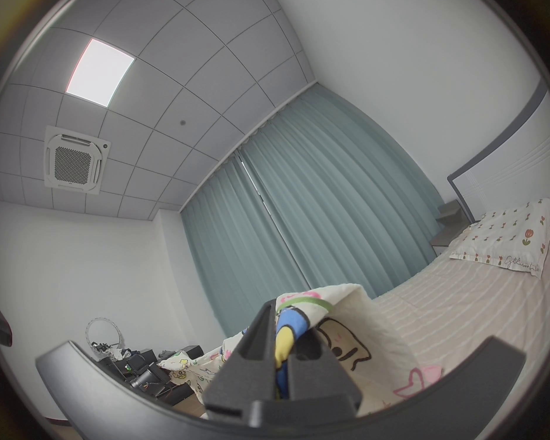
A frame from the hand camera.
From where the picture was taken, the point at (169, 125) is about 141 cm away.
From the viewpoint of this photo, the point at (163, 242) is 221 cm away.
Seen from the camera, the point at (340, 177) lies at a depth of 149 cm.
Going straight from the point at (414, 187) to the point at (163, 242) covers 350 cm.
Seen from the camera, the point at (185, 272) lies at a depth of 218 cm.
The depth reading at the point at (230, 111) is 167 cm.
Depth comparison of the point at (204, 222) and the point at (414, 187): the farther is the point at (204, 222).
